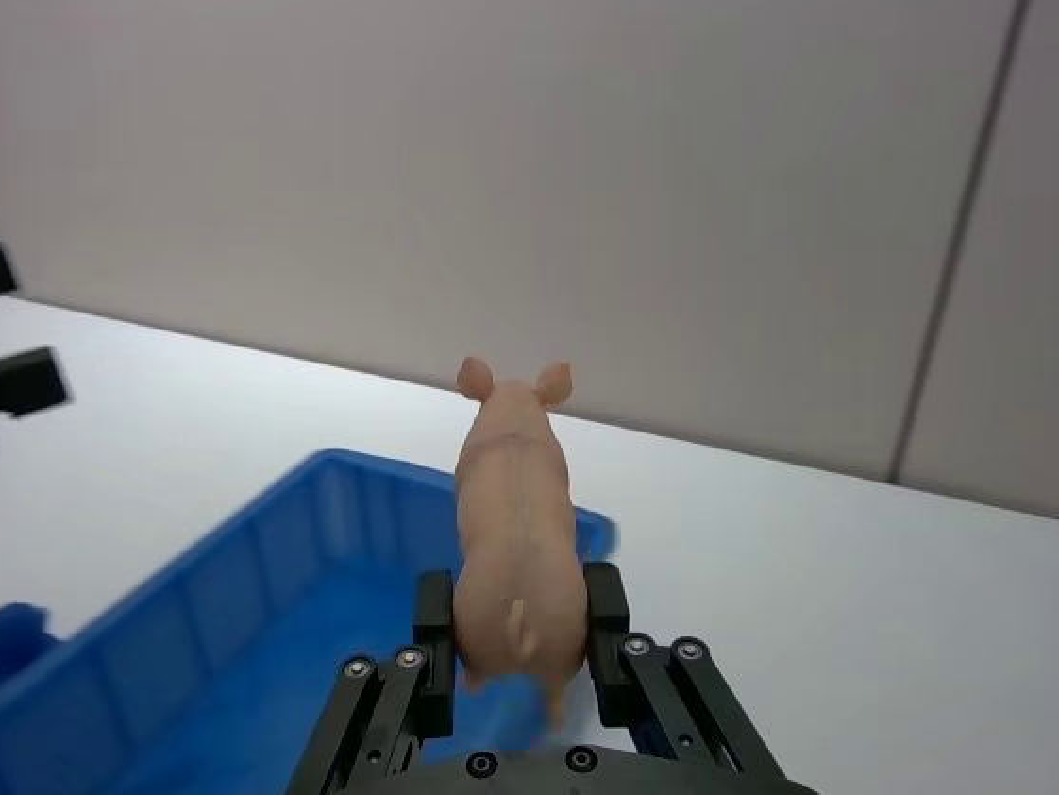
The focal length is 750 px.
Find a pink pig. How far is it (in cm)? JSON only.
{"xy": [520, 592], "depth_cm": 14.9}
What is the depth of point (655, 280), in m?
0.533
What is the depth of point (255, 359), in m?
0.708
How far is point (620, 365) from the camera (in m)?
0.576
